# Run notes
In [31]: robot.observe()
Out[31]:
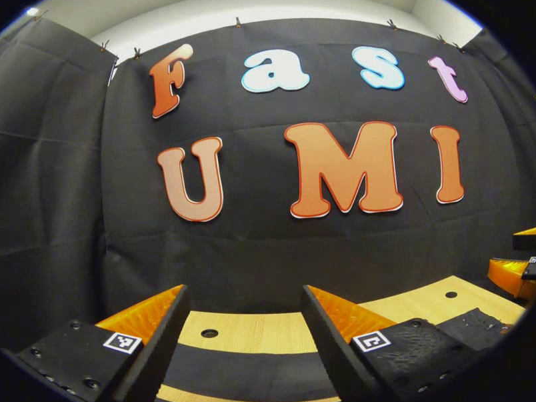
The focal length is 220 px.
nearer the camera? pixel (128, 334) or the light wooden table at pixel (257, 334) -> Pixel (128, 334).
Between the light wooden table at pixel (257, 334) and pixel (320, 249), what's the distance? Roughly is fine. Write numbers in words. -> Thirty-seven centimetres.
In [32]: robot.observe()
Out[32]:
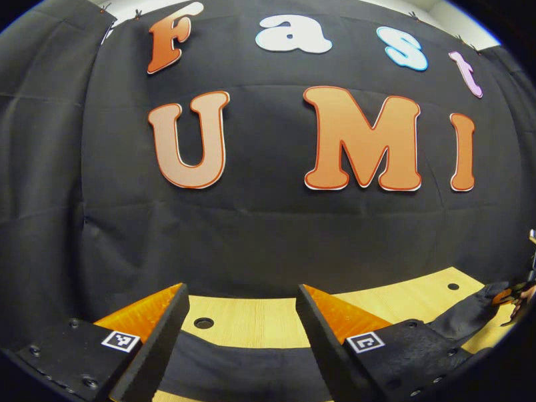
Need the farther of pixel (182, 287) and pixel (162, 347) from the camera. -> Pixel (182, 287).
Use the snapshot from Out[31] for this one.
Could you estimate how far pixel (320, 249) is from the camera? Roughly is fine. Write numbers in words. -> Sixty-three centimetres.
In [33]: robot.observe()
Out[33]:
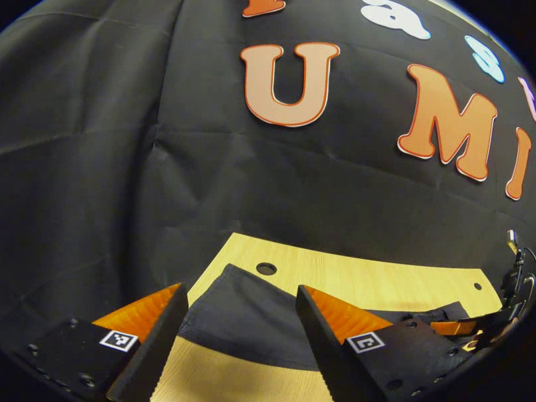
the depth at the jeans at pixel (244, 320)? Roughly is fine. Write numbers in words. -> Thirty-four centimetres.
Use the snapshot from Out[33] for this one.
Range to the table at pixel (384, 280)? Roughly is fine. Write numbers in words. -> Fifty-two centimetres.
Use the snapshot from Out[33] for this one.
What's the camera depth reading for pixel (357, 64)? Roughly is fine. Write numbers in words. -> Thirty-eight centimetres.
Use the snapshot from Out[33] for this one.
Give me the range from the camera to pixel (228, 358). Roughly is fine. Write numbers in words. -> Twenty-five centimetres.
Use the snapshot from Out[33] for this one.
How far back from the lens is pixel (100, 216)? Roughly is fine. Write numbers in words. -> Forty-seven centimetres.
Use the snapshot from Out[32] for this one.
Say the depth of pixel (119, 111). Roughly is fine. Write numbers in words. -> Forty-seven centimetres.
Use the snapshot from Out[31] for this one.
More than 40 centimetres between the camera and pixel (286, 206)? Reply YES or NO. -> YES.
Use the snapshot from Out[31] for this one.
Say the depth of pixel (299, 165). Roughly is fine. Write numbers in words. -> Sixty-one centimetres.
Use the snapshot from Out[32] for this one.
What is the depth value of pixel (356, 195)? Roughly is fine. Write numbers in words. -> Fifty centimetres.
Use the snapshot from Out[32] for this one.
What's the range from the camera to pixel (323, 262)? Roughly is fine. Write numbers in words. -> Fifty-five centimetres.
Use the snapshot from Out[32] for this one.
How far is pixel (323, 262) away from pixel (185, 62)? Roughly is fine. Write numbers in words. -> Seventy-four centimetres.
